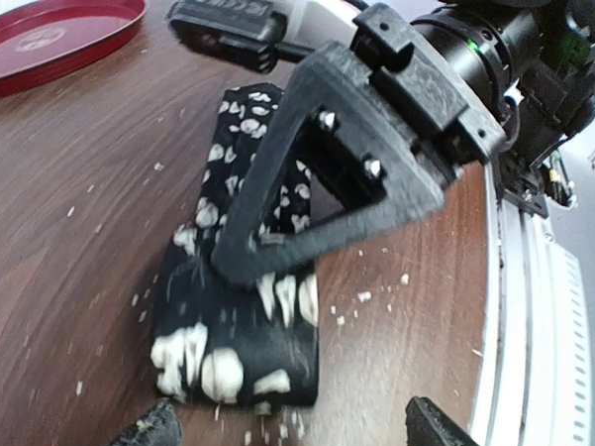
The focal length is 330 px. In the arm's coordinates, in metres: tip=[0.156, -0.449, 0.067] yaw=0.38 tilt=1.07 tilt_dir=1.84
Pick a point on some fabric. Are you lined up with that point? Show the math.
Fabric: pixel (231, 346)
Where the gripper would land if lowered straight down: (270, 430)
Error right in the picture: about -0.021 m
Error up in the picture: about 0.028 m
Picture right, in the arm's axes = (cos(yaw), sin(yaw)) = (cos(0.38), sin(0.38)) = (0.929, 0.371)
Picture up, in the arm's axes = (-sin(yaw), cos(yaw)) = (-0.371, 0.929)
Move = error right * picture right + error up * picture up = -0.021 * (0.929, 0.371) + 0.028 * (-0.371, 0.929) = (-0.030, 0.018) m
Target = tip + move = (0.156, -0.449) + (-0.030, 0.018) = (0.126, -0.431) m
Length of the move = sqrt((-0.030)^2 + 0.018^2) = 0.035 m
Lined up (within 0.02 m)? 0.035 >= 0.02, so no
